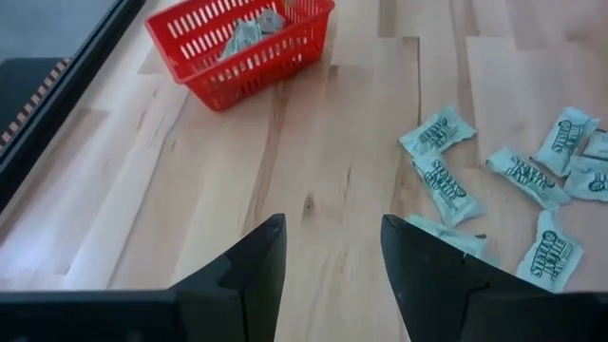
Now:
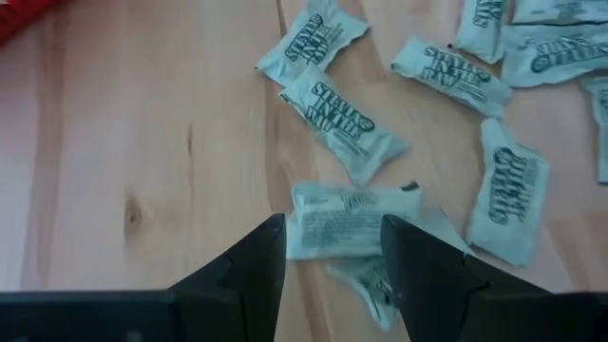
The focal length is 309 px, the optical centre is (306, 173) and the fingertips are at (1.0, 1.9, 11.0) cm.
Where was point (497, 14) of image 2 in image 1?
[571, 146]
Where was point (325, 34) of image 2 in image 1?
[446, 131]
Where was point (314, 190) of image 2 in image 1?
[420, 221]
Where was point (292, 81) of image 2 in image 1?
[419, 154]
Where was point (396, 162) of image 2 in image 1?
[475, 220]
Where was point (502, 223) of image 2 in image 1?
[537, 276]
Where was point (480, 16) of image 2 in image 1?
[557, 145]
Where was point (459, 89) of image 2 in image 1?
[529, 187]
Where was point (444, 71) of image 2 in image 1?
[521, 173]
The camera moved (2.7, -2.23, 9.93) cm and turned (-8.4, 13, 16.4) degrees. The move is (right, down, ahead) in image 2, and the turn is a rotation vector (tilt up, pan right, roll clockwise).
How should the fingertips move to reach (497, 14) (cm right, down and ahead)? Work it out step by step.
Same point in image 1: (571, 146)
Lens distortion: small
Corrected for the turn = (571, 146) rotated by (8.4, -13, -16.4) degrees = (454, 50)
Parallax in x = 454 - 497 = -43 px
Pixels from centre = 454 - 306 = 148 px
Depth = (focal length * move right - pixels from centre * move ahead) / parallax = (309 * 2.7 - 148 * 9.93) / (-43) = (834.3 - 1469.64) / (-43) = -635.34 / (-43) = 14.8 cm
Right of the camera ≈ 9.3 cm
Down from the camera ≈ -7.7 cm
Offset = (right, down, depth) - fingertips = (9.3, -7.7, 14.8) - (1.0, 1.9, 11.0) = (8.3, -9.6, 3.8) cm
Would the fingertips close on that exact spot? no
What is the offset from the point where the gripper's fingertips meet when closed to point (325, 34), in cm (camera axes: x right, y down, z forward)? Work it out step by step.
Same point in image 1: (446, 131)
Lens distortion: small
Corrected for the turn = (446, 131) rotated by (8.4, -13, -16.4) degrees = (350, 61)
Parallax in y = 61 - 34 = 27 px
Pixels from centre = 61 - 173 = -112 px
Depth = (focal length * move down - pixels from centre * move ahead) / parallax = (309 * (-2.23) - (-112) * 9.93) / 27 = (-689.07 - (-1112.16)) / 27 = 423.09 / 27 = 15.7 cm
Right of the camera = (x - centre x) * depth / focal length = (325 - 306) * 15.7 / 309 = 1.0 cm
Down from the camera = (y - centre y) * depth / focal length = (34 - 173) * 15.7 / 309 = -7.1 cm
Offset = (right, down, depth) - fingertips = (1.0, -7.1, 15.7) - (1.0, 1.9, 11.0) = (0.0, -9.0, 4.7) cm
Would the fingertips close on that exact spot? no
